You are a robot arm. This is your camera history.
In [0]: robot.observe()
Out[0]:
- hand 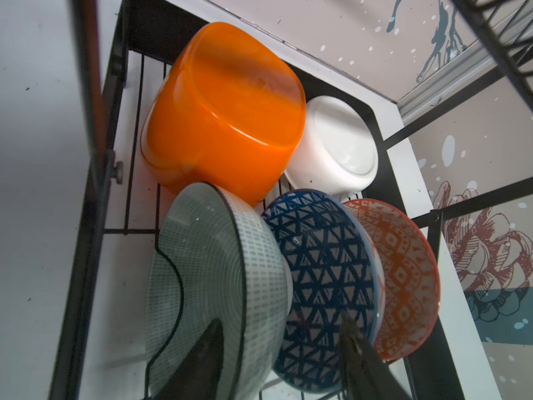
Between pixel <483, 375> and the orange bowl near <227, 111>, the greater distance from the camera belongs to pixel <483, 375>.
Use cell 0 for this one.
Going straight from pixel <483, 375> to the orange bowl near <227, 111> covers 51.5 cm.
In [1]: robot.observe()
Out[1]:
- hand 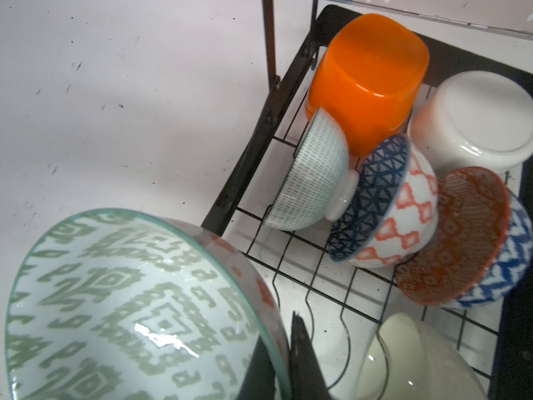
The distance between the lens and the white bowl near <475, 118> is 20.3 cm.
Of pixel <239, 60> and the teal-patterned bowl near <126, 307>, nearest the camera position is the teal-patterned bowl near <126, 307>.
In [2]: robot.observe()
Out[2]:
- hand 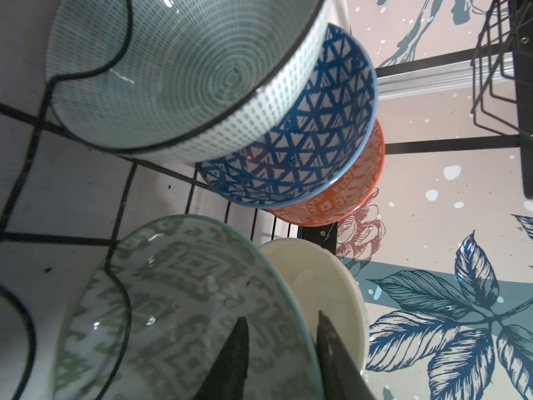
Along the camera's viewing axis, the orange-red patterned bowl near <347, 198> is 17.8 cm out.
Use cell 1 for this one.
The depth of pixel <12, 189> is 30.4 cm.
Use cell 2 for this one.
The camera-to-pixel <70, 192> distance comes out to 11.2 cm.
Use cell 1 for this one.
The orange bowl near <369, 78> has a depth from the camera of 19.2 cm.
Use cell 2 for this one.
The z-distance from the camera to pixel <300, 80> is 7.1 cm.
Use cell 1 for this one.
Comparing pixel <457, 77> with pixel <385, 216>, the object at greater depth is pixel <457, 77>.
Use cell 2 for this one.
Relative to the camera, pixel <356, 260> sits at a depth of 53.4 cm.
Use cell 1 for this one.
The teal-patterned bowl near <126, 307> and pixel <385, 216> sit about 15.2 cm from each other.
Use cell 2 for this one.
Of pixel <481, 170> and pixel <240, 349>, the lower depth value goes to pixel <240, 349>.
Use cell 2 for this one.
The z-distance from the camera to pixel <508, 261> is 39.1 cm.
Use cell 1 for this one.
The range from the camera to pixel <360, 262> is 17.0 cm.
